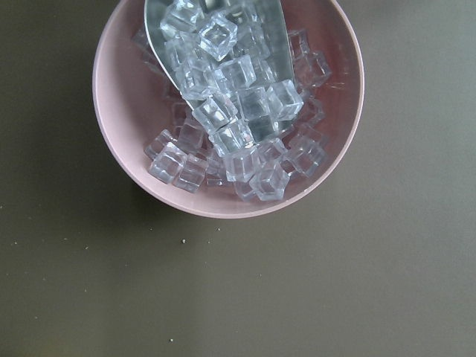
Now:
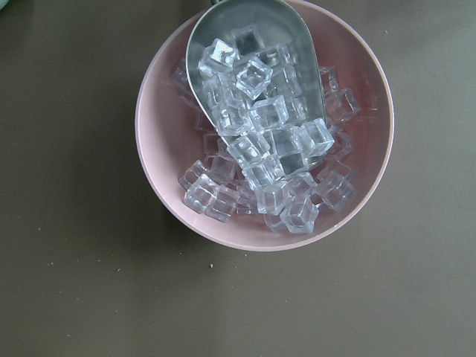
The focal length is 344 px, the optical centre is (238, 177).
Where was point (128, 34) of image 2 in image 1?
[90, 0]
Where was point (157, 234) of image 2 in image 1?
[126, 210]
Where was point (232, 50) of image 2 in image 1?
[194, 6]
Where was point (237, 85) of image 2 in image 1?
[202, 45]
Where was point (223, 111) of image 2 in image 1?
[187, 74]
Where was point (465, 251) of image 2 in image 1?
[438, 219]
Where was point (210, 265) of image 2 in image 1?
[183, 241]
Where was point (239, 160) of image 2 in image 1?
[206, 125]
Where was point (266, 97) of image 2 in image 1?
[232, 58]
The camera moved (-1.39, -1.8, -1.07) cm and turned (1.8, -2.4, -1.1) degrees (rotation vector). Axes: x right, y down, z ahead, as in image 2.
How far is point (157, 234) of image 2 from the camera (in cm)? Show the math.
Match in image 1: (126, 210)
Lens distortion: small
Without the rotation = (126, 210) rotated by (-1.8, 2.4, 1.1) degrees = (141, 218)
Disparity in x = 141 - 157 = -16 px
Pixels from centre = 141 - 238 = -97 px
Depth = (focal length * move right - pixels from centre * move ahead) / disparity = (344 * (-1.39) - (-97) * (-1.07)) / (-16) = (-478.16 - 103.79) / (-16) = -581.95 / (-16) = 36.4 cm
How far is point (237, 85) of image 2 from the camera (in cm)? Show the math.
Match in image 1: (202, 45)
Lens distortion: small
Without the rotation = (202, 45) rotated by (-1.8, 2.4, 1.1) degrees = (219, 57)
Disparity in y = 57 - 85 = -28 px
Pixels from centre = 57 - 177 = -120 px
Depth = (focal length * move down - pixels from centre * move ahead) / disparity = (344 * (-1.8) - (-120) * (-1.07)) / (-28) = (-619.2 - 128.4) / (-28) = -747.6 / (-28) = 26.7 cm
